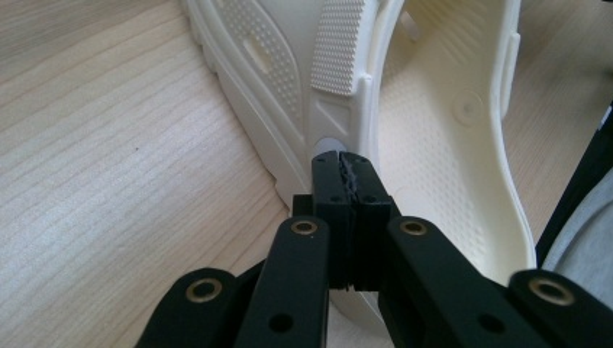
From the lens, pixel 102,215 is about 129 mm away.
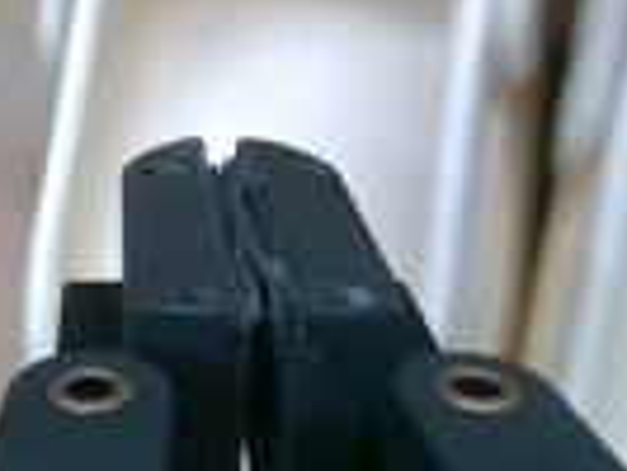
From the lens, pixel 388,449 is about 76 mm away.
